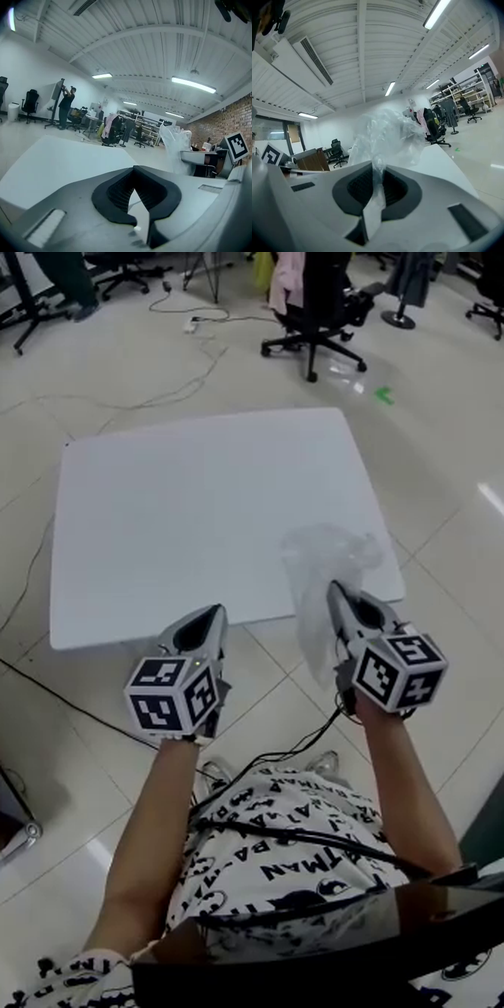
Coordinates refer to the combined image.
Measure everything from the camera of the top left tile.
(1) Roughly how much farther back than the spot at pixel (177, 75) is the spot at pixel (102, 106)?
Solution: 2.49m behind.
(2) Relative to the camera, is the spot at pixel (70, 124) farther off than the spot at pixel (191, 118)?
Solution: No.
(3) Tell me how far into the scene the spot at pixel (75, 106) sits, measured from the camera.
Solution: Roughly 3.26m from the viewpoint.
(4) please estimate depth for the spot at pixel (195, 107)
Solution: Close to 2.58m.
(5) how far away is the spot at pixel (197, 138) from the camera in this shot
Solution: Around 2.30m.
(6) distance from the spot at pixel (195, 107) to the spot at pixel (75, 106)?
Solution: Roughly 5.70m.
